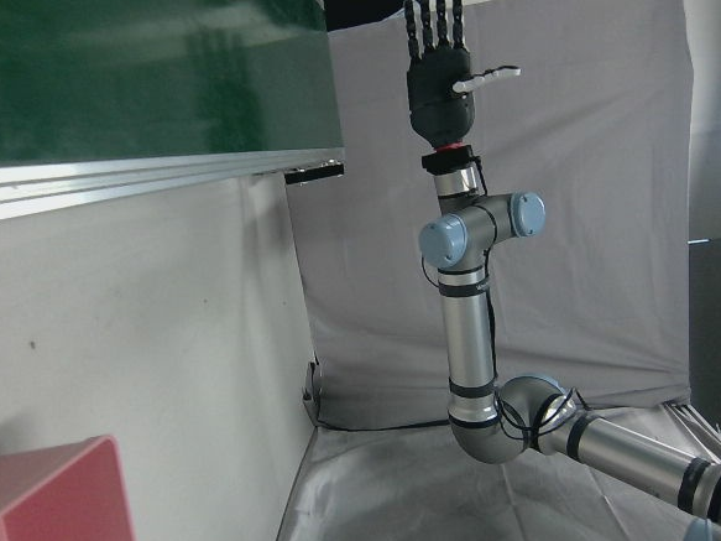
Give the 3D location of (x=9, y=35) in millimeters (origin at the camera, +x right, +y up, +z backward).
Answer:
(-137, 92, -220)

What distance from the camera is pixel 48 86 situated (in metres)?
0.241

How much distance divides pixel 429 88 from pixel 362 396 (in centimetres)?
81.9

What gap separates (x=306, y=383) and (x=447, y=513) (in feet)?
1.524

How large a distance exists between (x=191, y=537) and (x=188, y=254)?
38.1cm

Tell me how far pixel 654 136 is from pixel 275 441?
106.8 cm

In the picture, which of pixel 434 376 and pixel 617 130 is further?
pixel 434 376

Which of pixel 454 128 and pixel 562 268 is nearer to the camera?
pixel 454 128

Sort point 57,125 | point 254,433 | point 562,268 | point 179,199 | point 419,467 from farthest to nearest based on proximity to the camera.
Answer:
point 562,268 > point 419,467 > point 254,433 > point 179,199 > point 57,125

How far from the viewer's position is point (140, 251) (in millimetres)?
691

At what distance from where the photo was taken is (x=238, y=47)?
20.44 inches

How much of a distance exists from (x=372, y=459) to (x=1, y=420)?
3.148ft

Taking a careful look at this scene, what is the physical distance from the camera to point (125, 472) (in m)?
0.602

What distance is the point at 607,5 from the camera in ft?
4.149

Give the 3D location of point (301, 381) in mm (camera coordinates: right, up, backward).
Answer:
(-141, -265, -1352)

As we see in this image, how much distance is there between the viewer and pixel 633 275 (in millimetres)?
1369

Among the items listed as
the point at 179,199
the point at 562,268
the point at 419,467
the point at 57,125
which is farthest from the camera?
the point at 562,268

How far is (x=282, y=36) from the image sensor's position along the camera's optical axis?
0.717m

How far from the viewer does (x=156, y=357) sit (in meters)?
0.697

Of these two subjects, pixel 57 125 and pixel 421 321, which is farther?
pixel 421 321

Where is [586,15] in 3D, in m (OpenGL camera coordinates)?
(0.499, 0.562, -1.272)

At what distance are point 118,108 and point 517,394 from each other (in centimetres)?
92.8

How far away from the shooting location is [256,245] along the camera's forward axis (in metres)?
1.142
